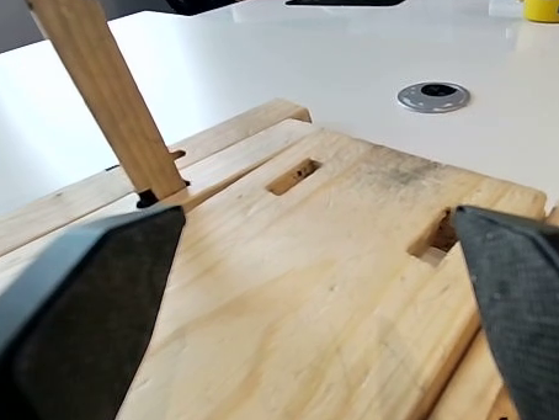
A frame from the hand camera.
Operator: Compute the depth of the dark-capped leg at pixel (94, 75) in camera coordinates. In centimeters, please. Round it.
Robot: About 17 centimeters.
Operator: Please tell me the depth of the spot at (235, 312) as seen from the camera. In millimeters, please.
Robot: About 138 millimeters.
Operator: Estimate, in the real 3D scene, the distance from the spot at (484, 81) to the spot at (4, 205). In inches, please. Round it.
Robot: About 15 inches.
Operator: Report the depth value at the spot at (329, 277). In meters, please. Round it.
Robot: About 0.14 meters.
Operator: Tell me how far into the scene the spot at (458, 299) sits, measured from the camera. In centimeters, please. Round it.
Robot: About 12 centimeters.
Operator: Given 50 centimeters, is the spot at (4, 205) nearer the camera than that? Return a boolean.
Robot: True
